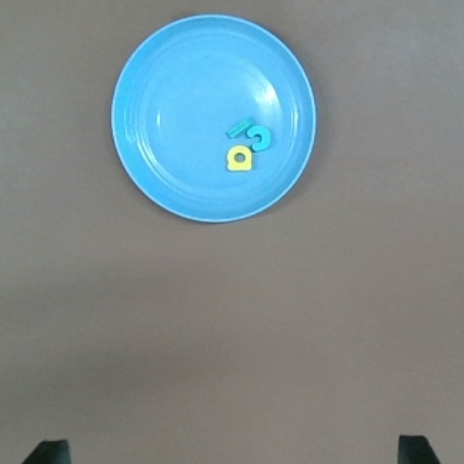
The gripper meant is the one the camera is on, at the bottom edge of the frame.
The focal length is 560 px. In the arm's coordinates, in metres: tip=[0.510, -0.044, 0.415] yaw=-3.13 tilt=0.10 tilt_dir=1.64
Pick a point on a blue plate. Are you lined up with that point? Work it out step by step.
Blue plate: pixel (209, 74)
Going straight down, the gripper lands at: (260, 227)
Error right in the picture ≈ -0.047 m
Error up in the picture ≈ 0.154 m
Picture right, in the arm's axes = (cos(yaw), sin(yaw)) = (cos(-3.13), sin(-3.13)) = (-1.000, -0.012)
Picture up, in the arm's axes = (-sin(yaw), cos(yaw)) = (0.012, -1.000)
Move = error right * picture right + error up * picture up = -0.047 * (-1.000, -0.012) + 0.154 * (0.012, -1.000) = (0.049, -0.153) m
Goal = tip + move = (0.510, -0.044) + (0.049, -0.153) = (0.559, -0.197) m
Length of the move = sqrt(0.049^2 + (-0.153)^2) = 0.161 m
Lined up (within 0.02 m)? 0.161 >= 0.02, so no
